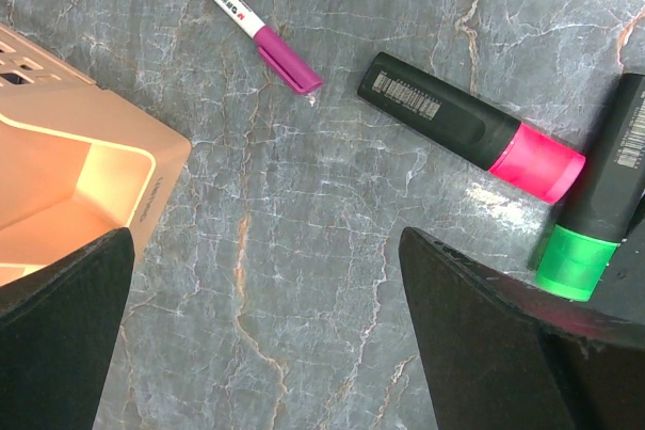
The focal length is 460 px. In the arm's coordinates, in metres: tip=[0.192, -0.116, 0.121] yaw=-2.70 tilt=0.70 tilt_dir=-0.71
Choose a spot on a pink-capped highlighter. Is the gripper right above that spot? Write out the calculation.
Pink-capped highlighter: pixel (275, 50)
Where the gripper would land: (333, 164)
Gap right in the image ~ -0.030 m
Gap up in the image ~ 0.061 m
Image right, in the arm's axes = (cos(yaw), sin(yaw)) = (cos(-2.70), sin(-2.70)) = (-0.904, -0.427)
Image up, in the arm's axes = (-sin(yaw), cos(yaw)) = (0.427, -0.904)
Move = gap right * image right + gap up * image up = -0.030 * (-0.904, -0.427) + 0.061 * (0.427, -0.904) = (0.053, -0.042) m
Goal = tip + move = (0.192, -0.116) + (0.053, -0.042) = (0.245, -0.158) m
Distance to move = sqrt(0.053**2 + (-0.042)**2) = 0.068 m
Lined up (within 0.02 m)? 0.068 >= 0.02, so no
